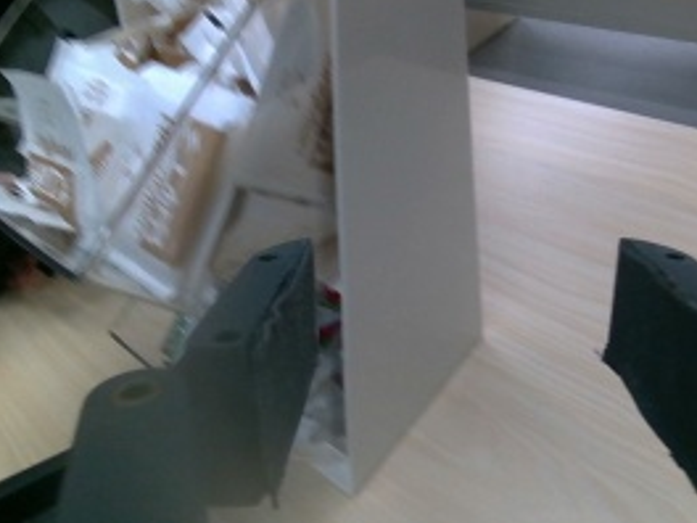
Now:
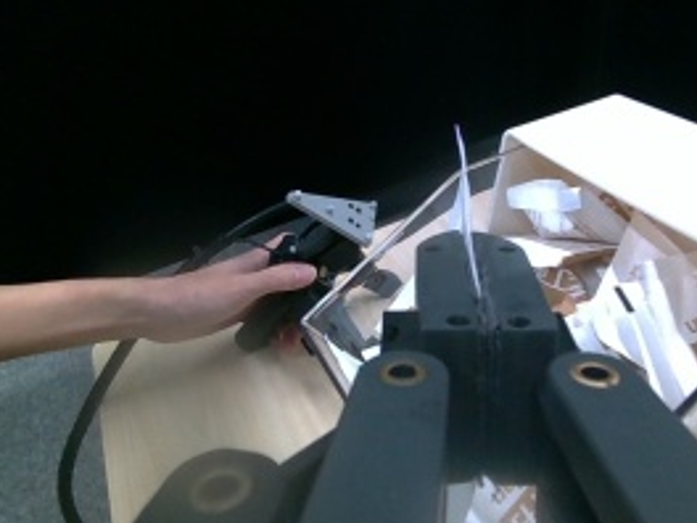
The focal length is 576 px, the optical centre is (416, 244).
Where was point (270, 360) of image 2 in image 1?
[11, 302]
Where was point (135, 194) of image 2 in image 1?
out of view
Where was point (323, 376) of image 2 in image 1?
[74, 297]
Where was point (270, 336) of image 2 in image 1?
[4, 277]
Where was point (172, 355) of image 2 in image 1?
out of view
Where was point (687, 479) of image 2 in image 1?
on the gripper
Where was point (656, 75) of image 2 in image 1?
out of view
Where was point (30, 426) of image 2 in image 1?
out of view
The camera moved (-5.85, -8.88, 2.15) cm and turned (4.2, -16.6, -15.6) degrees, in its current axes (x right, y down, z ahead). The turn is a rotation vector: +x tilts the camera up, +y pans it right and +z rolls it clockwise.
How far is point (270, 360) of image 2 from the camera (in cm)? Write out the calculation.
In image 1: (11, 302)
Lens distortion: small
Corrected for the turn = (11, 302) rotated by (-4.2, 16.6, 15.6) degrees = (215, 258)
Shift in y = 258 - 360 = -102 px
Pixels from centre = 258 - 244 = 14 px
Depth = (focal length * move down - pixels from centre * move ahead) / shift = (576 * (-8.88) - 14 * 2.15) / (-102) = (-5114.88 - 30.1) / (-102) = -5144.98 / (-102) = 50.4 cm
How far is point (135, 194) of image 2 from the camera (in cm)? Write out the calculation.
In image 1: out of view, so can't triangulate
Depth by eye: about 63.0 cm
